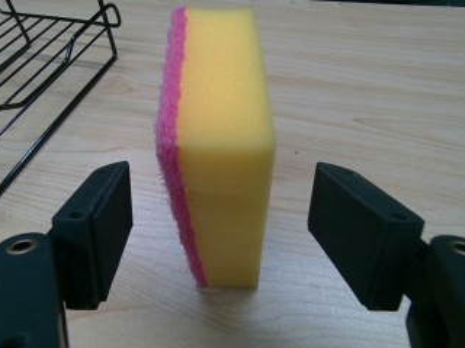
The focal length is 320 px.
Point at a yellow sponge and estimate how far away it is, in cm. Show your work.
Pixel: (225, 145)
Edges: (156, 147), (275, 147)
Span in pixels = 275 - 156 = 119 px
Physical span ≈ 2.9 cm
Depth = focal length · physical span / span in pixels = 320 · 2.9 / 119 = 7.8 cm
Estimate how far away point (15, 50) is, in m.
0.327
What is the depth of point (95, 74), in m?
0.286
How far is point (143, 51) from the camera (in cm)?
30.1
